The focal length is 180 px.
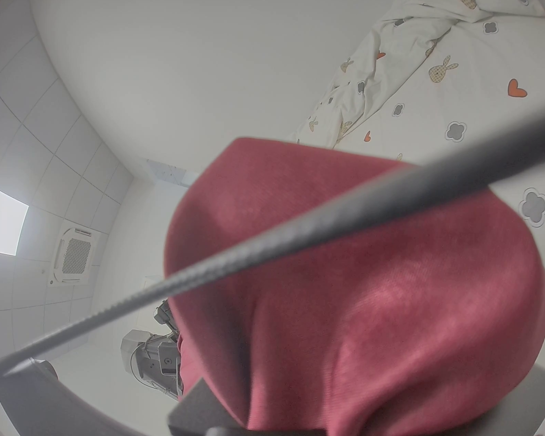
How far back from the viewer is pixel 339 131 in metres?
0.651

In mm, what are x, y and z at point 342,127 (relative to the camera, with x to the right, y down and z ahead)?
(271, -355, 623)

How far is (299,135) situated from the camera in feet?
3.364

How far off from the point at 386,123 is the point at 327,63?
603mm

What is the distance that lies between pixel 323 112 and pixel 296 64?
0.338m

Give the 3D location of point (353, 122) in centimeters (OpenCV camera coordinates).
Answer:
(29.5, -34.9, 57.1)

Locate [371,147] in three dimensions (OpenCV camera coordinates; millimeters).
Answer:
(292, -211, 465)

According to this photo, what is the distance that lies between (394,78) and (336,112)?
0.847 feet

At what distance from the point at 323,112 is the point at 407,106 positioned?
467 mm

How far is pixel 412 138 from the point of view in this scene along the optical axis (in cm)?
31.6

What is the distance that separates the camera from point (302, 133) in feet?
3.254

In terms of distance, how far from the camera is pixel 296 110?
1.046m

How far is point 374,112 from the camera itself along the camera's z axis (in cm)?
47.5

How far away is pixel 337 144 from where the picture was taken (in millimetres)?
691

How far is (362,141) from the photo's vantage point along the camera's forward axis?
1.718ft

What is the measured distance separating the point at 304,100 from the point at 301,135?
231 millimetres

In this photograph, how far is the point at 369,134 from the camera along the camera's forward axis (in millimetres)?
492

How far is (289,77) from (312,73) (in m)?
0.129
